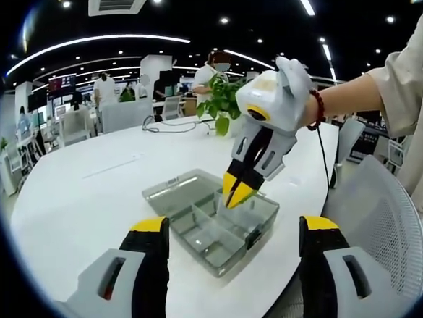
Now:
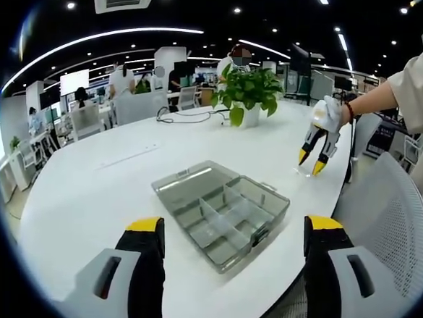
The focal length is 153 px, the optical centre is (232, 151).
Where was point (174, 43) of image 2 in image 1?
[161, 51]
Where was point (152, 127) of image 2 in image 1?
[139, 136]
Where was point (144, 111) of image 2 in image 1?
[129, 119]
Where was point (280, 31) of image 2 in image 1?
[265, 42]
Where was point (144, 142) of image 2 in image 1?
[131, 150]
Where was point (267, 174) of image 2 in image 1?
hidden
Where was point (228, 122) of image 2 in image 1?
[213, 131]
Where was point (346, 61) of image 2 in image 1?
[330, 71]
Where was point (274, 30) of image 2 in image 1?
[259, 41]
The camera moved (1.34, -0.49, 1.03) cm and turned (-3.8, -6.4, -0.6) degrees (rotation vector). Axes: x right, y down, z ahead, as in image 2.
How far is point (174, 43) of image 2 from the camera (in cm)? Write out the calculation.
In image 1: (161, 51)
Lens distortion: too large to triangulate
Estimated depth ≈ 418.4 cm
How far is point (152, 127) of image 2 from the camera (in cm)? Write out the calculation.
In image 1: (139, 136)
Lens distortion: too large to triangulate
Estimated depth ≈ 76.7 cm
